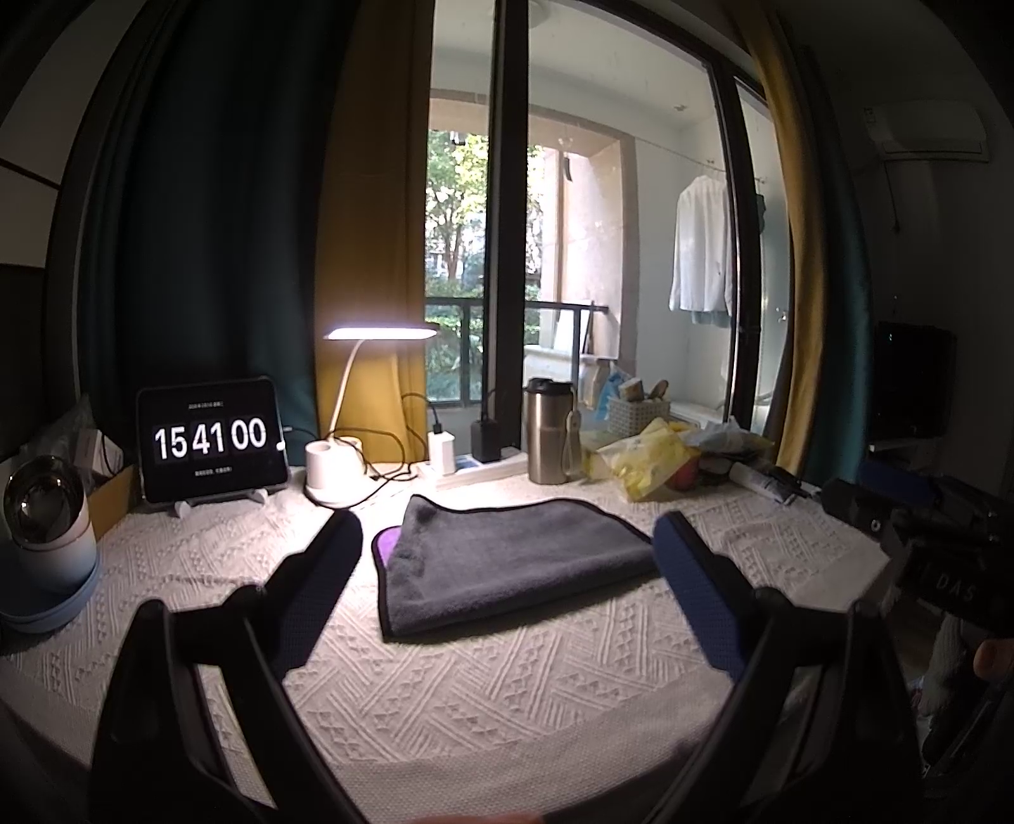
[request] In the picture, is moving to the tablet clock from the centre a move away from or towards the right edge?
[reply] away from
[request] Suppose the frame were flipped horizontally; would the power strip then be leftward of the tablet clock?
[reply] yes
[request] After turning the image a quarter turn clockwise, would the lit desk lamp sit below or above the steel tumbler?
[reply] above
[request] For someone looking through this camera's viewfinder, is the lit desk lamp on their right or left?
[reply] left
